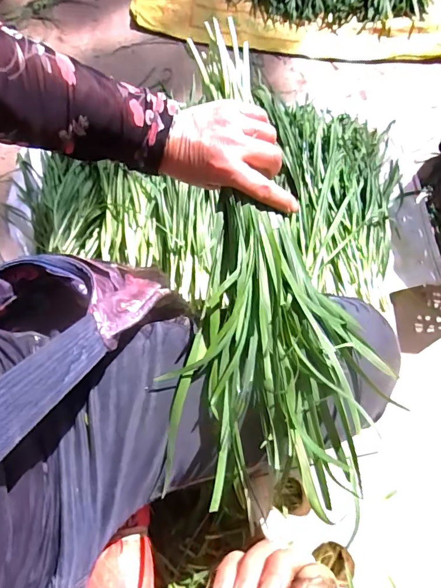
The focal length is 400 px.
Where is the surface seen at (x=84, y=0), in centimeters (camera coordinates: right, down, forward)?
(-35.1, -75.7, 103.5)

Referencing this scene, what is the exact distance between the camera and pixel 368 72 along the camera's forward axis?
3.245 ft

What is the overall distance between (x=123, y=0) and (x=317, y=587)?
4.117 feet

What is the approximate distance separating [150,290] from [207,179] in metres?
0.122

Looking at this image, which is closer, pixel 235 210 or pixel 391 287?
pixel 235 210

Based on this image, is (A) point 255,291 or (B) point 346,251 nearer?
(A) point 255,291

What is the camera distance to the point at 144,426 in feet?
1.141

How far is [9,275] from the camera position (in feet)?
1.282

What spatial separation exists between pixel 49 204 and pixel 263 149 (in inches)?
18.91

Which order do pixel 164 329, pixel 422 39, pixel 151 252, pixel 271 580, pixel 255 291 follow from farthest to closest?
pixel 422 39
pixel 151 252
pixel 164 329
pixel 255 291
pixel 271 580

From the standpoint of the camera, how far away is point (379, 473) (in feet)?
1.563

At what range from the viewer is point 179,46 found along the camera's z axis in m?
0.990

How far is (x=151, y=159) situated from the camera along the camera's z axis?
377 mm

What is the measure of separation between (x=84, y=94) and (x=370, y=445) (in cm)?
48.1

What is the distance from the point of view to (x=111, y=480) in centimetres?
34.7

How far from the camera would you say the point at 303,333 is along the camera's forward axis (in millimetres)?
339

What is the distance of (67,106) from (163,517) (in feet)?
1.762

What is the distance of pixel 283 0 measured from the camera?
1.042 meters

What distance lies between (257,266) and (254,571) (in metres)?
0.221

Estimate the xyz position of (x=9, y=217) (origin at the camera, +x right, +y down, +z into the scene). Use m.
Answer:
(-0.430, -0.156, 0.819)

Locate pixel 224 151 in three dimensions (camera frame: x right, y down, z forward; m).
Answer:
(0.004, -0.127, 0.359)

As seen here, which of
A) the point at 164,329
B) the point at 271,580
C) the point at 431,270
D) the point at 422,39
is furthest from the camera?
the point at 422,39
